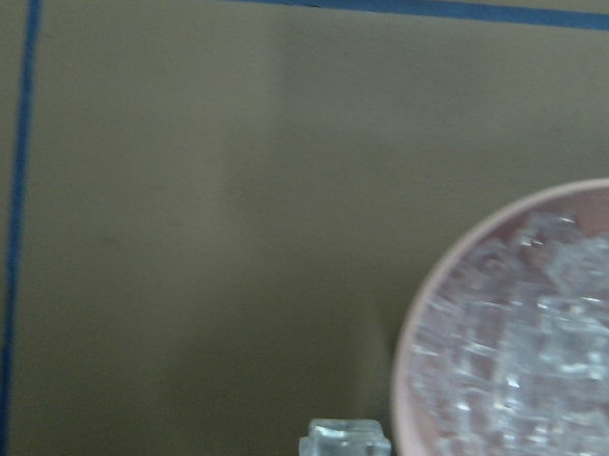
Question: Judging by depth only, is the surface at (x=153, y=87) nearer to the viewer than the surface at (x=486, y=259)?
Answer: No.

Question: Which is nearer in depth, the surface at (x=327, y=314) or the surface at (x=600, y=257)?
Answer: The surface at (x=600, y=257).

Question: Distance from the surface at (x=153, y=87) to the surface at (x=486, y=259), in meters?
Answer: 0.239 m.

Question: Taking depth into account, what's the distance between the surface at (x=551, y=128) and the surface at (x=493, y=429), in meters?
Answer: 0.186 m.

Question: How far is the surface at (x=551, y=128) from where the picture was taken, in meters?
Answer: 0.305 m.

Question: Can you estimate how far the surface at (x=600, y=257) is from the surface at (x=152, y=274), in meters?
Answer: 0.266 m.

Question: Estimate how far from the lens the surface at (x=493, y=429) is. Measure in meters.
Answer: 0.257 m.

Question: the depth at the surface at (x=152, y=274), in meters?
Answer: 0.328 m.

